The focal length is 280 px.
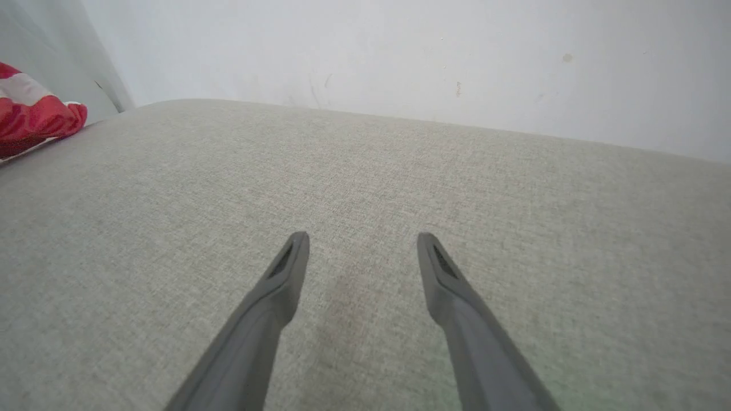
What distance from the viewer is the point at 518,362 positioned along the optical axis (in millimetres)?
60

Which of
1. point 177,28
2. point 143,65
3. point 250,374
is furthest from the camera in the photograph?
point 143,65

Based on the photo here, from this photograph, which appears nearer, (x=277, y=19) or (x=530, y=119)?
(x=530, y=119)

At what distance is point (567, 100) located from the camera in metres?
0.36

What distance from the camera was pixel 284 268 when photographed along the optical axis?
0.09 metres

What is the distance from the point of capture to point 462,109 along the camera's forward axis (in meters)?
0.42

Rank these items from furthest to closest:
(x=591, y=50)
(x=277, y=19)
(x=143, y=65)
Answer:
(x=143, y=65), (x=277, y=19), (x=591, y=50)

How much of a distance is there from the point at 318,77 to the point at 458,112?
257mm

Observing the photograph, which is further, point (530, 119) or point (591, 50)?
point (530, 119)

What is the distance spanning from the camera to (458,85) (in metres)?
0.41

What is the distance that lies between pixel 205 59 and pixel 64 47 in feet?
2.27

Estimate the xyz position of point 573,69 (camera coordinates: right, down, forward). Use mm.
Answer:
(253, -193, 335)

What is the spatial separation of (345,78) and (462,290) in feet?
1.60

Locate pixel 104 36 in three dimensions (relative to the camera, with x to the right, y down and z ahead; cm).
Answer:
(-70.8, -51.1, 71.3)

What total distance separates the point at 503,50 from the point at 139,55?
2.828 ft

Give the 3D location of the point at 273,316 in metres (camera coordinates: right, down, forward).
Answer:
(-0.025, 0.024, 0.075)

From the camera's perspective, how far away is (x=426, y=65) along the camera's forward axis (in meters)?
0.41

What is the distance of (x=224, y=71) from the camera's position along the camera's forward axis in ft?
1.97

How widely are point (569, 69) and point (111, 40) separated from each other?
1.05m

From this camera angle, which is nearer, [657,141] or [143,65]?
[657,141]

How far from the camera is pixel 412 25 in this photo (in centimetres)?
38.5

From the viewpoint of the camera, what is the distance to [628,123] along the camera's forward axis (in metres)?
0.34

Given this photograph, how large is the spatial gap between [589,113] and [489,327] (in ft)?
1.38
